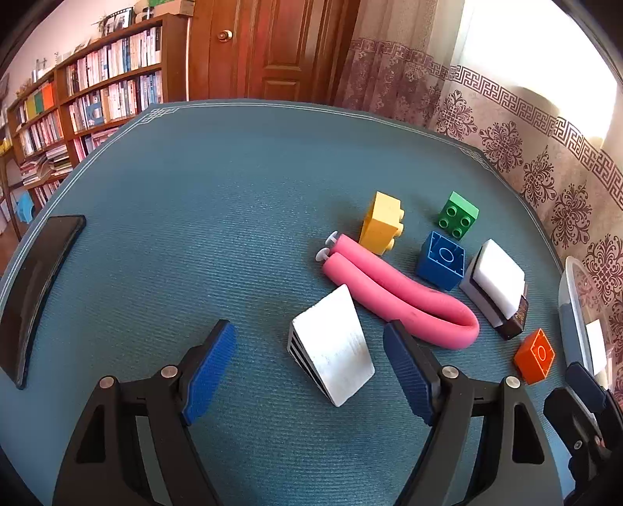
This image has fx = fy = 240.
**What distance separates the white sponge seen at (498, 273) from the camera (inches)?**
approximately 5 inches

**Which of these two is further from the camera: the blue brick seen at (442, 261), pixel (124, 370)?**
the blue brick seen at (442, 261)

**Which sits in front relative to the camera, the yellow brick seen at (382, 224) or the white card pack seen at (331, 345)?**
the white card pack

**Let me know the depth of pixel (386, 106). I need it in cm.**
approximately 61 centimetres

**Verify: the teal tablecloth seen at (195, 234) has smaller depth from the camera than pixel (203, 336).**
no

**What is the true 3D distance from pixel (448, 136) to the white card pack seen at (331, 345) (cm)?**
approximately 57 centimetres

